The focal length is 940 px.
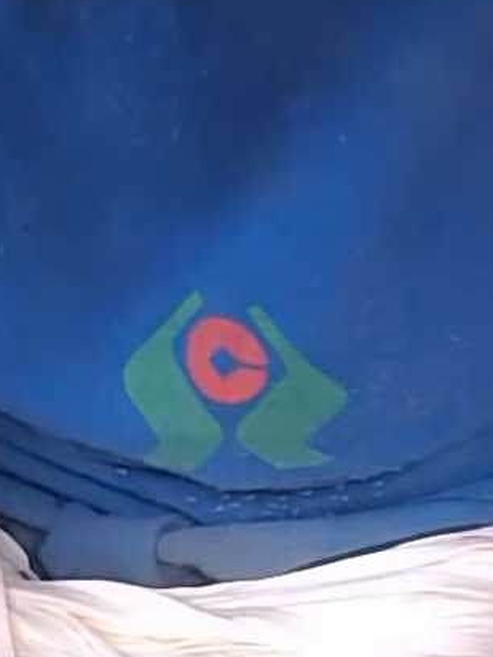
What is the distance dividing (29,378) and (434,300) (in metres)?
0.125

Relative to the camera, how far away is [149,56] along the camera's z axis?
210mm

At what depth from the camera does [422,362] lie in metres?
0.251

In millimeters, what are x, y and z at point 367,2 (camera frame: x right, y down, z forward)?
(24, -66, 197)

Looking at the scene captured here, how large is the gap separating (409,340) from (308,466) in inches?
2.35

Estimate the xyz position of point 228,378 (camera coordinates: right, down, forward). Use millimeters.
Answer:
(-5, 14, 259)

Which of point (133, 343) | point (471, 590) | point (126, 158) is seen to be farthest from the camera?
point (471, 590)

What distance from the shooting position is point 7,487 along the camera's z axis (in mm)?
346

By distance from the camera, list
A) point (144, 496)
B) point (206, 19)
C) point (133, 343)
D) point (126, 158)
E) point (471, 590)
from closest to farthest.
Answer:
1. point (206, 19)
2. point (126, 158)
3. point (133, 343)
4. point (471, 590)
5. point (144, 496)

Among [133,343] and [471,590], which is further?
[471,590]

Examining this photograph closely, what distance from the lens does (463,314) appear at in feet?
0.792

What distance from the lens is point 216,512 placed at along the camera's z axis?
335 mm

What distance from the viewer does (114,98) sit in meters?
0.221

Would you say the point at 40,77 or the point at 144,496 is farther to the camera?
the point at 144,496

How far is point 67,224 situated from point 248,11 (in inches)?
3.04

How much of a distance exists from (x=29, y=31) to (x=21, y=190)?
4.4 centimetres

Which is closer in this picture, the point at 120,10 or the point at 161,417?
the point at 120,10

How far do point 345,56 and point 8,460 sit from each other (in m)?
0.214

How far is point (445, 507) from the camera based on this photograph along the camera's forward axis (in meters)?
0.332

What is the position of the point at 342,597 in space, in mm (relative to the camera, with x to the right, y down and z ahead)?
(32, 91, 312)

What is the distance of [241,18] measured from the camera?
201 mm

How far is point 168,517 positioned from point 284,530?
43 mm

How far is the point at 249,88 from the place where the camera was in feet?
0.692
